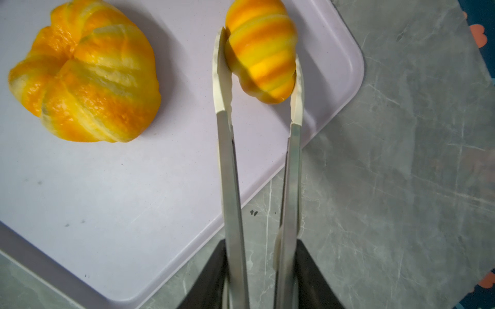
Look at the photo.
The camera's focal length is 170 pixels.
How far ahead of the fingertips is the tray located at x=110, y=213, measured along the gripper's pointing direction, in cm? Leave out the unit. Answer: 7.1
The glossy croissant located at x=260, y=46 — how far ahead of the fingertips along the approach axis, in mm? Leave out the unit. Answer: 77
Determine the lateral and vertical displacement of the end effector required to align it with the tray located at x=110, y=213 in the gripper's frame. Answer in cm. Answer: left by 15.1, then down by 4.7
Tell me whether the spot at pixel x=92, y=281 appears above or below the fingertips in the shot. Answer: below
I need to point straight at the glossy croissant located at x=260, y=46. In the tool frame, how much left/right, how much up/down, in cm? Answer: right by 0.3, then up by 9.3
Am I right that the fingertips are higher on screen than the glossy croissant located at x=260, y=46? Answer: no
